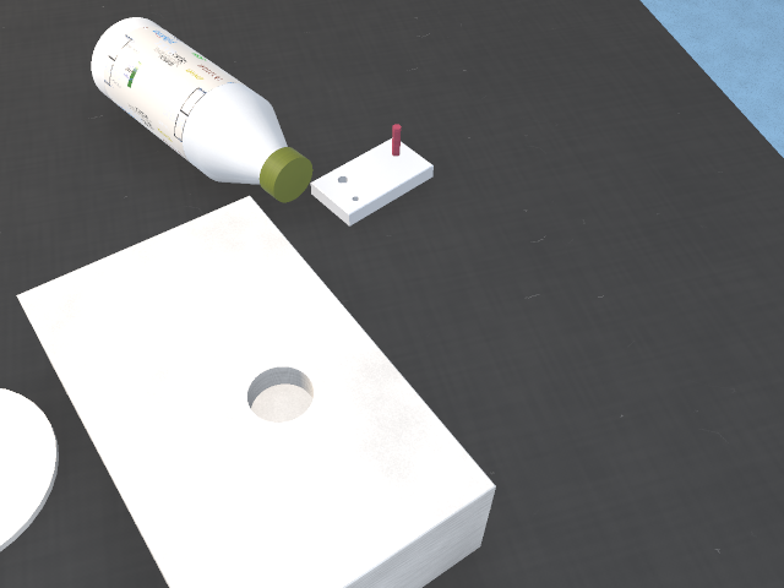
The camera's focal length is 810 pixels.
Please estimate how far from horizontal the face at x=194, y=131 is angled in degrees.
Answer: 58 degrees
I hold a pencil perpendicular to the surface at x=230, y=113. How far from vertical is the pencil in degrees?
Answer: 29 degrees
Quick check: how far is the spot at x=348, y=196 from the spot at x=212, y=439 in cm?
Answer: 20.9 cm
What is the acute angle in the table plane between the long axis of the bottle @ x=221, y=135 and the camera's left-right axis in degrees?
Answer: 45 degrees
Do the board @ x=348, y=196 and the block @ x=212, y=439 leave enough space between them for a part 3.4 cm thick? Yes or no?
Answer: Yes
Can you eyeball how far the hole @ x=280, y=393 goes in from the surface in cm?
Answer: 1.3 cm
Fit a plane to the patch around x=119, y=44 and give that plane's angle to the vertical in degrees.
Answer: 62 degrees
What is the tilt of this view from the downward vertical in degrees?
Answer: 40 degrees
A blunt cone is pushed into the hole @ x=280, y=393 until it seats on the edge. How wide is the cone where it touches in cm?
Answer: 2.8 cm
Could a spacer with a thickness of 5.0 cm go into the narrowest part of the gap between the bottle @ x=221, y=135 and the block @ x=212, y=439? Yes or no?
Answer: No
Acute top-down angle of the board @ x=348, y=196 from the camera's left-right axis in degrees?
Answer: 42 degrees
